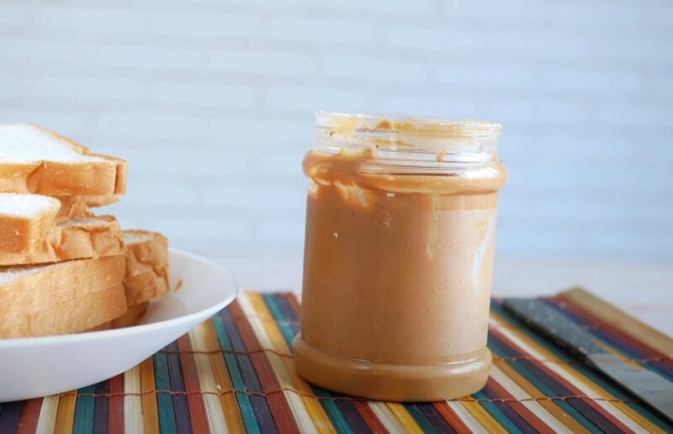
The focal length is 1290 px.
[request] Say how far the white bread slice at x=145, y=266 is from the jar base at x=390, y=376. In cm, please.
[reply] About 13.6 centimetres
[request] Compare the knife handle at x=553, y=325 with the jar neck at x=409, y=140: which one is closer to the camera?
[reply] The jar neck
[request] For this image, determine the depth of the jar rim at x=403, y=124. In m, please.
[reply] About 0.506 metres
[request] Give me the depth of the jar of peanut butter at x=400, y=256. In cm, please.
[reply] About 50.6 centimetres
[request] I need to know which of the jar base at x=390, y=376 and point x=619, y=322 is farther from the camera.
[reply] Point x=619, y=322
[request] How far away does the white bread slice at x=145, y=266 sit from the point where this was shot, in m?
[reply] About 0.582 metres
